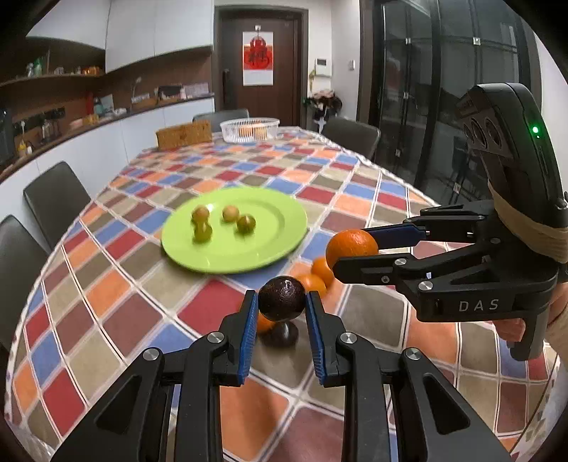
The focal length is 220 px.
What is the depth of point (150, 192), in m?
0.459
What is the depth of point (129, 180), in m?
0.552
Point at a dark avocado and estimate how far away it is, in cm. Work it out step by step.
Location: (282, 298)
Endpoints: (282, 275), (282, 322)
Apparent size = 322 − 275 = 47 px
True size ≈ 2.7 cm
Depth = focal length × true size / apparent size = 220 × 2.7 / 47 = 12.6 cm
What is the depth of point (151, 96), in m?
1.490
